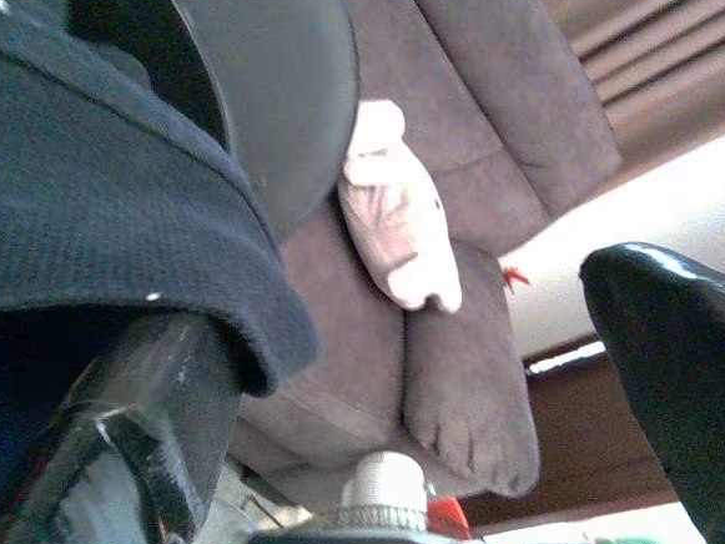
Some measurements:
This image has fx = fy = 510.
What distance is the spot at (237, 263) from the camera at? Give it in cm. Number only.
7.8
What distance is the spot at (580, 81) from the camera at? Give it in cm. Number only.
104.6
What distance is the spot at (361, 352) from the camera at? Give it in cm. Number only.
74.5
